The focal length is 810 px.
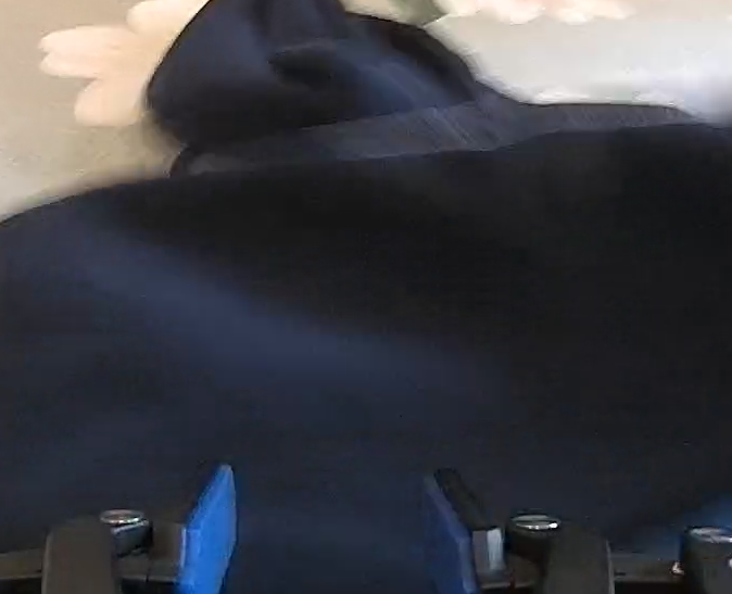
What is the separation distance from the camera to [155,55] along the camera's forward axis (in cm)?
52.2

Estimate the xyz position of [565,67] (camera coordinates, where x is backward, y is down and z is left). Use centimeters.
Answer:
(-57.0, -16.8, -14.8)

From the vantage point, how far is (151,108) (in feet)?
1.473

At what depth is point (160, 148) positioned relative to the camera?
0.438 meters

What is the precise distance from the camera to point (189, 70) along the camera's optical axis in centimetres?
44.1

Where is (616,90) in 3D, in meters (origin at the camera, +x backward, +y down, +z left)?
(-0.549, -0.147, -0.180)

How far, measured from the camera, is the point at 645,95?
554mm

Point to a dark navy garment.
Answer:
[446, 279]

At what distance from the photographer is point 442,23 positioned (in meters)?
0.607

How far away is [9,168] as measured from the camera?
411 millimetres

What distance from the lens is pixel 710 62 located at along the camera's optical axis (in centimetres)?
61.9
